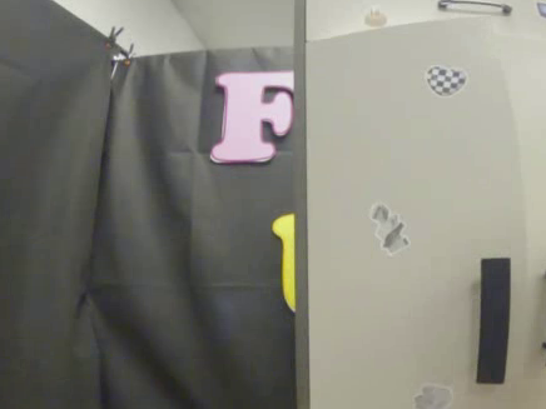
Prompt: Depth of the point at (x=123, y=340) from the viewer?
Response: about 96.8 cm

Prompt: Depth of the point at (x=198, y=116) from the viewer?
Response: about 116.6 cm

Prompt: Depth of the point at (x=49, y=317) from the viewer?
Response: about 84.2 cm

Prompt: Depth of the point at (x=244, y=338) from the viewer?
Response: about 96.7 cm

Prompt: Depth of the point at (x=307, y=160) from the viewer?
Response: about 53.1 cm

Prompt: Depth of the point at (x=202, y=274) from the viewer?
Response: about 102.3 cm

